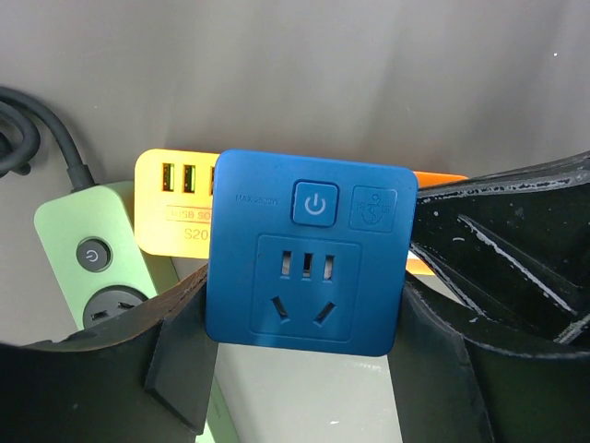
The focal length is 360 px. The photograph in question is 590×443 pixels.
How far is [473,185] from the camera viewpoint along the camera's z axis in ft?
0.419

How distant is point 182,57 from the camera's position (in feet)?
0.615

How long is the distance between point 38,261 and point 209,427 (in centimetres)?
13.4

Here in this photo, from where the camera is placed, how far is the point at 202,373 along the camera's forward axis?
0.368ft

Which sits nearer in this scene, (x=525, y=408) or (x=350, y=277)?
(x=525, y=408)

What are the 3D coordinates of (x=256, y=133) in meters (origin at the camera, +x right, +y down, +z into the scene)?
(-0.023, -0.048, 0.193)

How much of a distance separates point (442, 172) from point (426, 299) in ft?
0.384

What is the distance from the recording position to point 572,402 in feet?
0.149

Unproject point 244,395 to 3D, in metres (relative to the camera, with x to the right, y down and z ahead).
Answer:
(-0.033, 0.105, 0.217)

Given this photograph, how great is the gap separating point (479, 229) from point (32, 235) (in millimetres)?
227

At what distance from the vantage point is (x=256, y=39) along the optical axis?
186 millimetres

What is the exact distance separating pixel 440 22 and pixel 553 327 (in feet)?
0.508

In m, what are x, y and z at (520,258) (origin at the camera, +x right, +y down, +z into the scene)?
(0.074, 0.012, 0.120)

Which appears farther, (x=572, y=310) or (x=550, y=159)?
(x=550, y=159)

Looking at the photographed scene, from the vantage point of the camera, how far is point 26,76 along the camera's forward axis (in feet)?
0.618

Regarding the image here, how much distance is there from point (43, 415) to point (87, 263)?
0.461 feet

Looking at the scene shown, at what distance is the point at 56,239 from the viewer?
0.173 metres

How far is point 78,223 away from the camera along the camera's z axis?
17.1cm

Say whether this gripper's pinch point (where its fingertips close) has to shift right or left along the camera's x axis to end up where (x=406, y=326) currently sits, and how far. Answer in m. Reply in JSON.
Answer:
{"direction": "right", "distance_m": 0.031}

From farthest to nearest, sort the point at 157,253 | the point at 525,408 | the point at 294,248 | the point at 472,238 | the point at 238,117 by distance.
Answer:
1. the point at 238,117
2. the point at 157,253
3. the point at 472,238
4. the point at 294,248
5. the point at 525,408

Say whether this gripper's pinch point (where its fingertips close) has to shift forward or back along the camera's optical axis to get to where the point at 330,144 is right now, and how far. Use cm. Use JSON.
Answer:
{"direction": "forward", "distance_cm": 4.5}

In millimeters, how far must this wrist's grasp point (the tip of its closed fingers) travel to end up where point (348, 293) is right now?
44

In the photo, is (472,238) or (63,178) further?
(63,178)

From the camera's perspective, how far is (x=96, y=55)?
18.7cm

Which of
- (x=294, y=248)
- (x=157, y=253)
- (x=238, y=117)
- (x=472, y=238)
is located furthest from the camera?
(x=238, y=117)

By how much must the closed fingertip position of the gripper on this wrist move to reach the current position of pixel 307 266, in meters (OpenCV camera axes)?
(0.001, -0.006, -0.041)

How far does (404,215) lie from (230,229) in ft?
0.167
